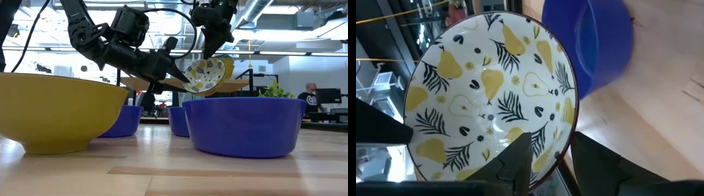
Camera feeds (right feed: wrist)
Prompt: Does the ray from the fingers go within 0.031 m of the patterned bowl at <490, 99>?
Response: No.

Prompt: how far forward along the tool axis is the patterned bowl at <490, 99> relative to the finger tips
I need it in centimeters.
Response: 6.8 cm.

